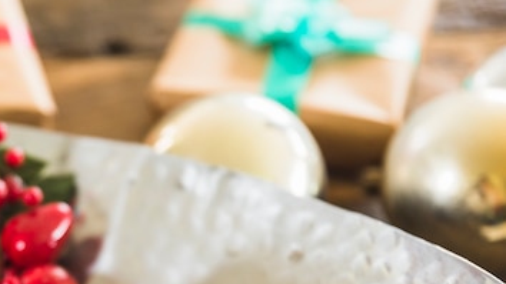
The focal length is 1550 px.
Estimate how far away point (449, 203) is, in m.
0.602
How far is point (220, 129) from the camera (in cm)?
62.2
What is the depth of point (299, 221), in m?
0.531
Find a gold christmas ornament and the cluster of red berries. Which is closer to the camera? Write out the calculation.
Gold christmas ornament: pixel (245, 140), depth ≈ 61.6 cm
Cluster of red berries: pixel (26, 254), depth ≈ 54.7 cm
Compare the depths: 54.7 < 61.6
Closer to the camera: cluster of red berries
